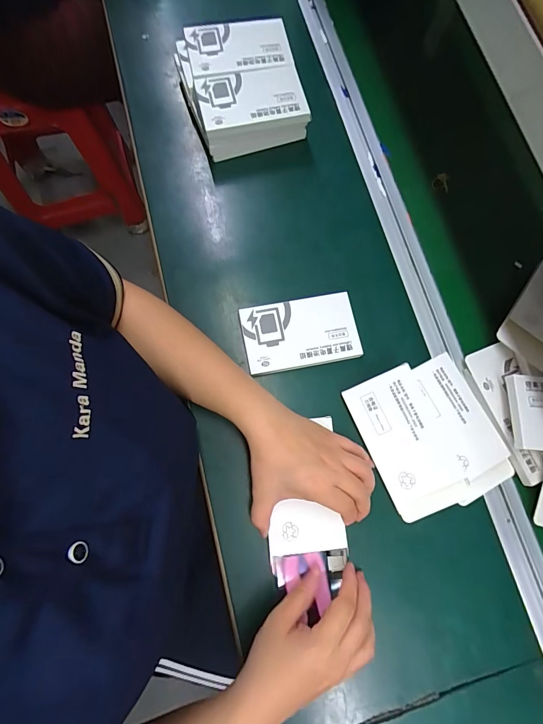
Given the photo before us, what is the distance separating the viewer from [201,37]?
18.54 inches

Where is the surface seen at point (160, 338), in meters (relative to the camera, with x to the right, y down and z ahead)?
(-0.109, -0.023, 0.346)

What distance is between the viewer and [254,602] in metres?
0.355

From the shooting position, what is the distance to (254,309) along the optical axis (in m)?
0.422

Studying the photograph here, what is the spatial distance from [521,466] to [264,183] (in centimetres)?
47.7

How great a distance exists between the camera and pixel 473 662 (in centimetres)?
35.5

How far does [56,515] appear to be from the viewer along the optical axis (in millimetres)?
196

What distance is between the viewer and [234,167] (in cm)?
49.0

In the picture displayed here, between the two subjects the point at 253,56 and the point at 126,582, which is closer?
the point at 126,582

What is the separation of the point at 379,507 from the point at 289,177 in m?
0.443

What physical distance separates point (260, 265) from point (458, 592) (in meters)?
0.429

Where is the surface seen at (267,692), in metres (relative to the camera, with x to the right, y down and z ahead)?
(-0.003, 0.275, 0.292)

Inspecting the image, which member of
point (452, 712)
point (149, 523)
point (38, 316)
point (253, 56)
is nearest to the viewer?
point (38, 316)

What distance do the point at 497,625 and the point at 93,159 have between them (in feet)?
4.058

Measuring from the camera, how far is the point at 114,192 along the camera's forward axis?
1063 millimetres

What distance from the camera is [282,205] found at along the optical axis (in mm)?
474

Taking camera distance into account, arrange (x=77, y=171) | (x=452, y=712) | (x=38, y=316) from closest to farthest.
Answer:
(x=38, y=316) < (x=452, y=712) < (x=77, y=171)

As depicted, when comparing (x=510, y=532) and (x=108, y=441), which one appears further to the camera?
(x=510, y=532)

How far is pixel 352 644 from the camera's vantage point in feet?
1.037

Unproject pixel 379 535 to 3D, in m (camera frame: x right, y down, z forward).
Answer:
(0.117, 0.187, 0.378)

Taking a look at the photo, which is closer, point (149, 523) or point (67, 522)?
point (67, 522)

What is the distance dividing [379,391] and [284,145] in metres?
0.363

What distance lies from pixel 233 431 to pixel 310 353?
12.9 centimetres
